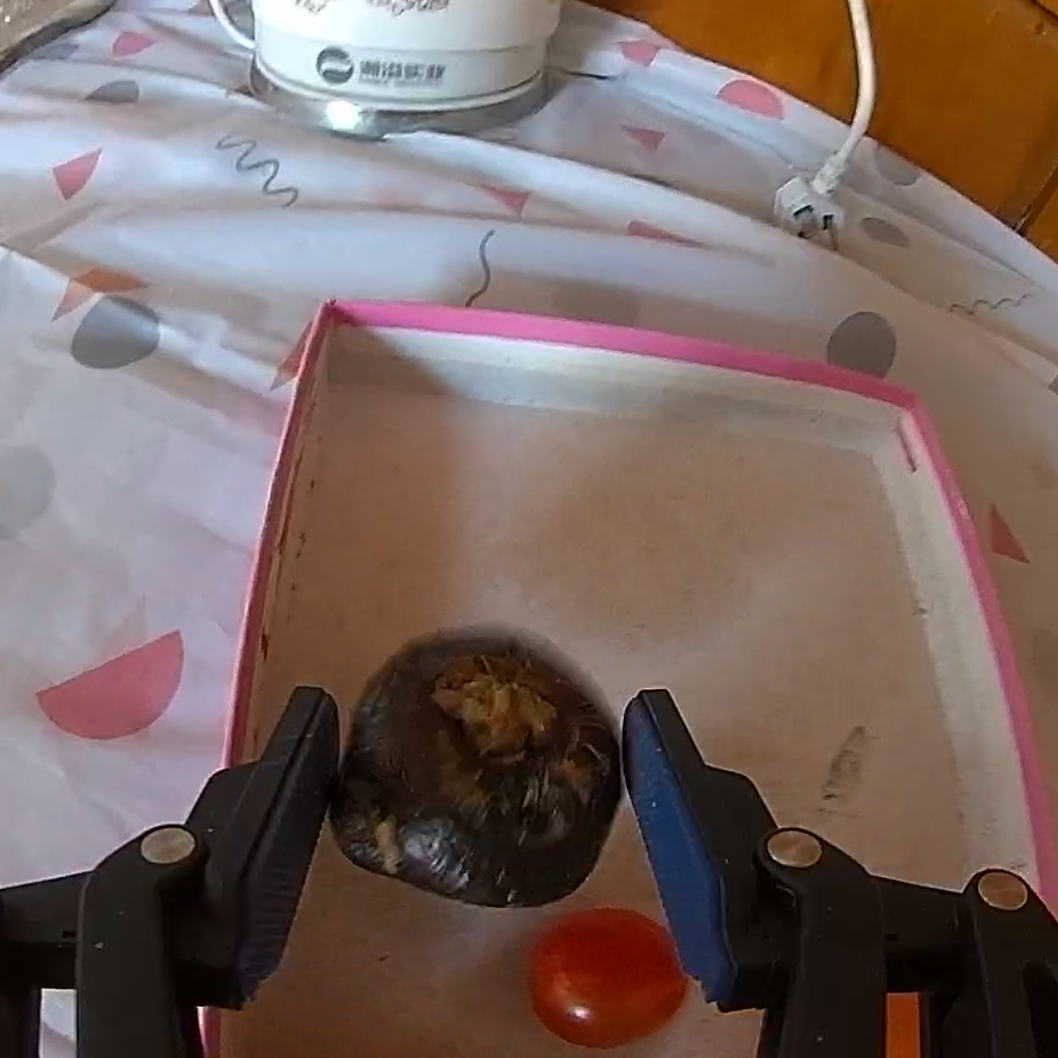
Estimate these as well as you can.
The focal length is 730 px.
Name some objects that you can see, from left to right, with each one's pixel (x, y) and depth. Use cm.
- dark vegetable piece: [476, 768]; 9.8 cm
- red cherry tomato: [601, 976]; 11.2 cm

